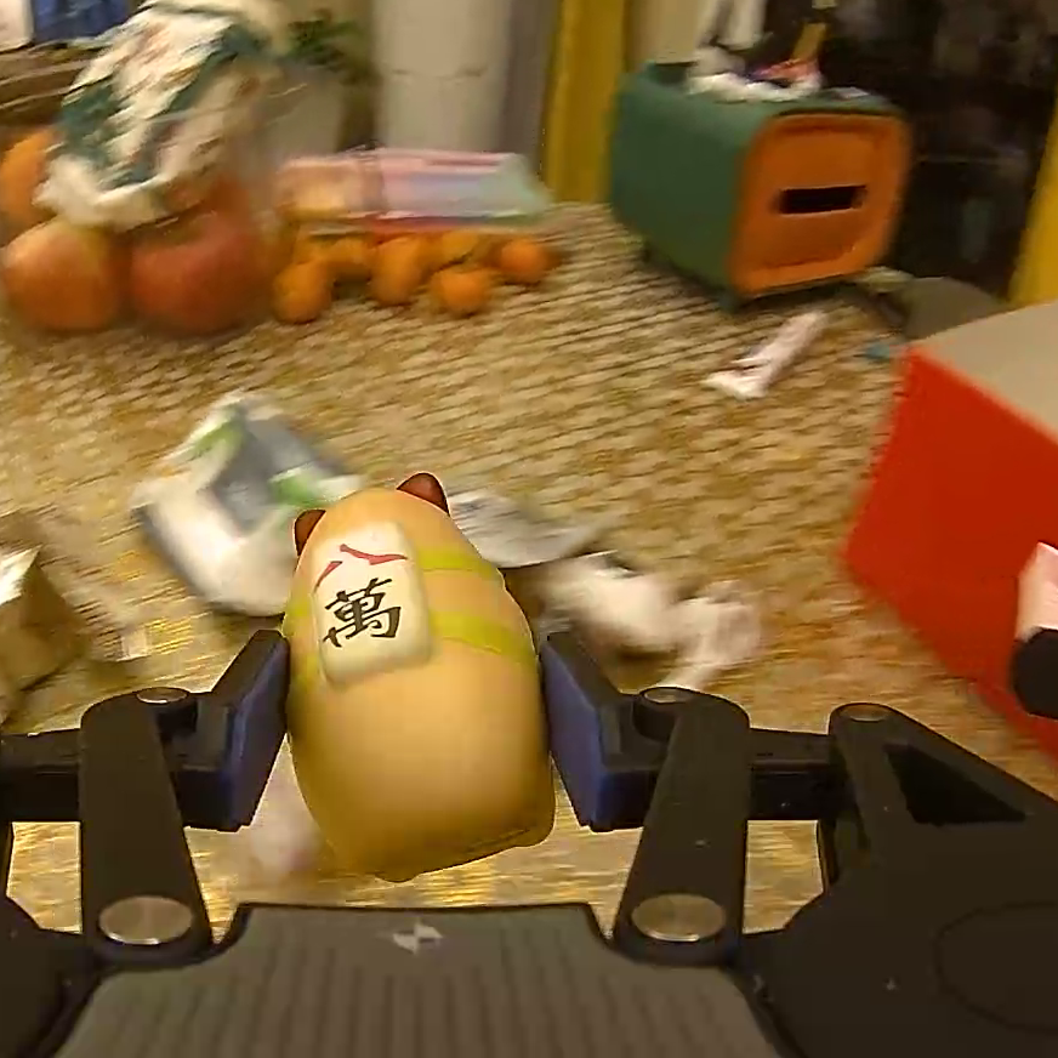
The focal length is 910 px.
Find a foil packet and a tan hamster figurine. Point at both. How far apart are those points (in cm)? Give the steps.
Foil packet: pixel (9, 603), depth ≈ 28.4 cm
Tan hamster figurine: pixel (413, 653), depth ≈ 12.6 cm
Difference across the image ≈ 14.0 cm
Depth difference = 28.4 − 12.6 = 15.8 cm
Distance = √(difference across the image² + depth difference²) = √(14.0² + 15.8²) = 21.1 cm
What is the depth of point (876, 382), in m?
0.51
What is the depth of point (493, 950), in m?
0.06
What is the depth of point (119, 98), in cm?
49.5
